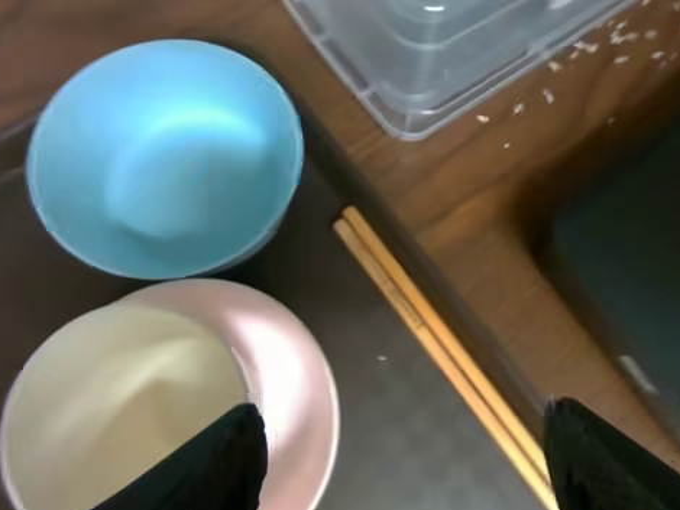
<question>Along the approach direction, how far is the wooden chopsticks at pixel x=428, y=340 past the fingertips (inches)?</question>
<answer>about 5.1 in</answer>
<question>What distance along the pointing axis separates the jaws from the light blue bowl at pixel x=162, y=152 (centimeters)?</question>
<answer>about 18.3 cm</answer>
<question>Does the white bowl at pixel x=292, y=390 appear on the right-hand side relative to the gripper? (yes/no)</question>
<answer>no</answer>
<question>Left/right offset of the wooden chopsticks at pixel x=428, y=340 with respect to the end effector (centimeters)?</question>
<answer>right: 1.7 cm</answer>
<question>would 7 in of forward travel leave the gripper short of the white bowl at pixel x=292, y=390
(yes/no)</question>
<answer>no</answer>
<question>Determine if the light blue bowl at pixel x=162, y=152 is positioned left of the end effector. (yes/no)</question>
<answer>yes</answer>
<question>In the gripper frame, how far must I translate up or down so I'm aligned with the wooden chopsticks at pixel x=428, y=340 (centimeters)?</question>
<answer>down: 7.2 cm</answer>
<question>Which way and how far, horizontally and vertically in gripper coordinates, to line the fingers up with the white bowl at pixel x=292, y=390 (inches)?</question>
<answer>left: 1.6 in, then down: 2.2 in</answer>
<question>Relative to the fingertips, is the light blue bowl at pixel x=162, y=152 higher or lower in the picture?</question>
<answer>higher</answer>
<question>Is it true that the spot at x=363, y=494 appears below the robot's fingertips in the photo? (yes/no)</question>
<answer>yes</answer>
